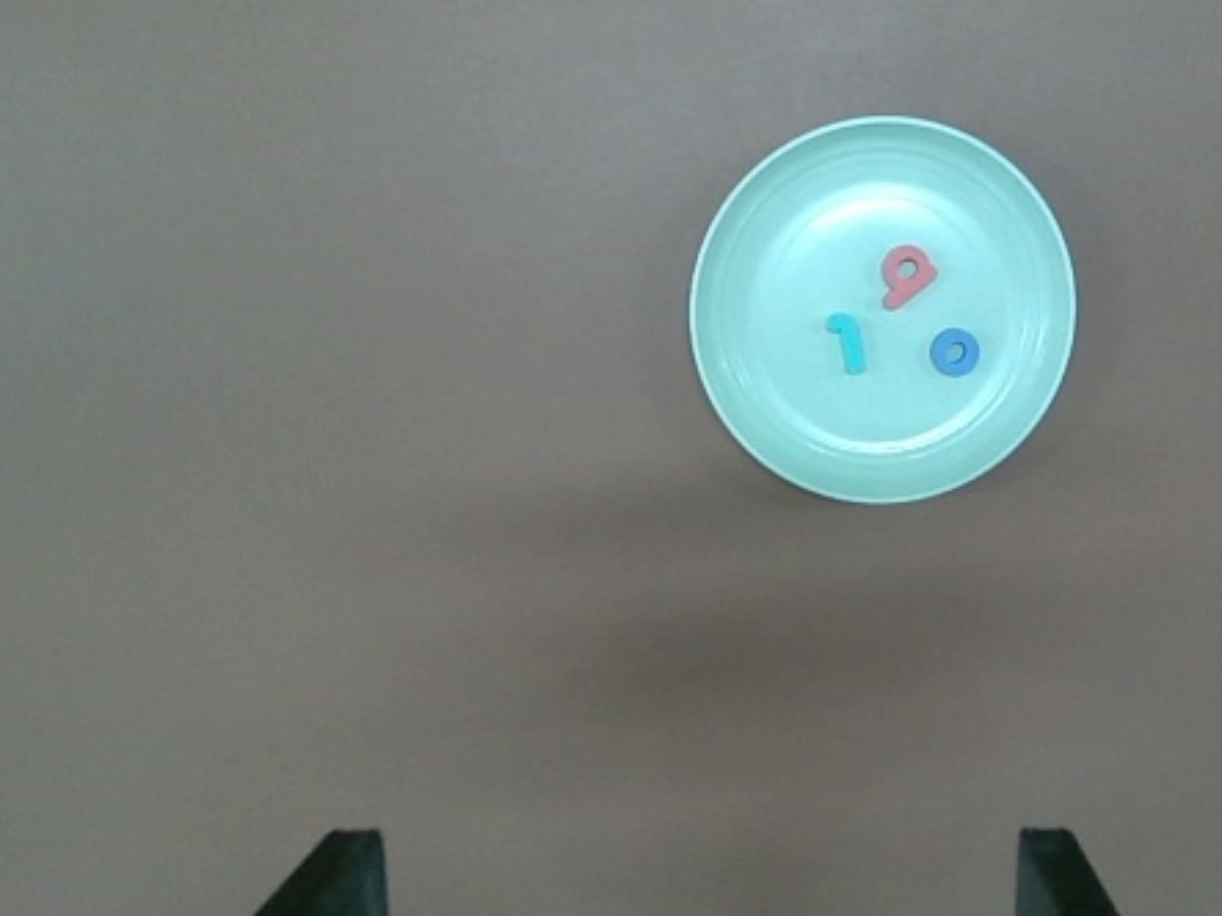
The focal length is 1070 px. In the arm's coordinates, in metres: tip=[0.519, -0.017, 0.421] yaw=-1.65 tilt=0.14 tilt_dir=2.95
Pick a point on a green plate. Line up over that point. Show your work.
Green plate: at (765, 395)
Going straight down, the gripper lands at: (765, 388)
Error right in the picture ≈ -0.001 m
Error up in the picture ≈ -0.004 m
Picture right, in the arm's axes = (cos(yaw), sin(yaw)) = (cos(-1.65), sin(-1.65)) = (-0.079, -0.997)
Picture up, in the arm's axes = (-sin(yaw), cos(yaw)) = (0.997, -0.079)
Move = error right × picture right + error up × picture up = -0.001 × (-0.079, -0.997) + (-0.004) × (0.997, -0.079) = (-0.004, 0.001) m
New position = tip + move = (0.519, -0.017) + (-0.004, 0.001) = (0.515, -0.016) m
Distance to move = √((-0.004)² + 0.001²) = 0.004 m
Lined up already (within 0.02 m)? 0.004 < 0.02, so yes
